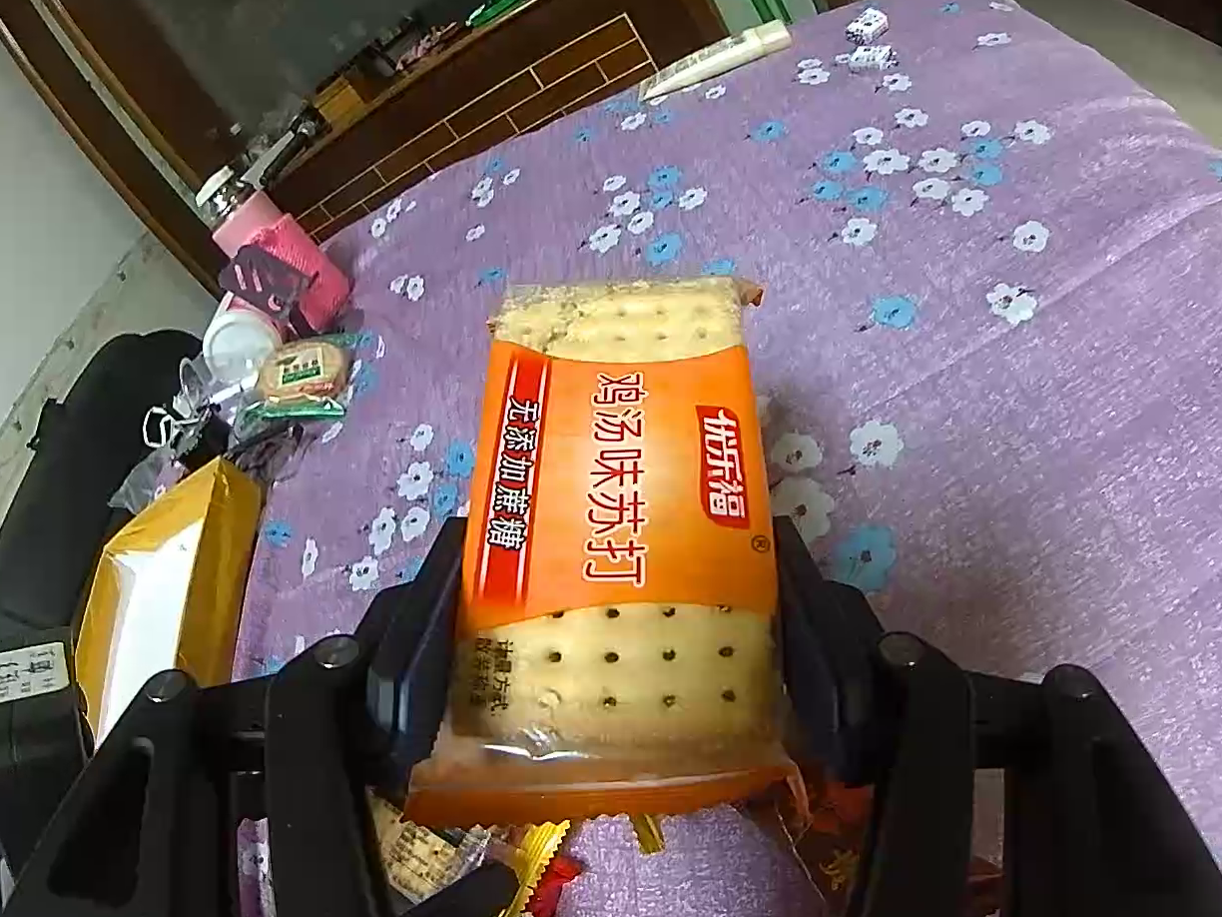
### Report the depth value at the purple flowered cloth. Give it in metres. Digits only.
0.168

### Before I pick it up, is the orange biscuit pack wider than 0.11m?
No

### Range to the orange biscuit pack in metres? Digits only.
0.099

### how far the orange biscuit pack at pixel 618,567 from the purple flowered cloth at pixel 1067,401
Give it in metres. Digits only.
0.169

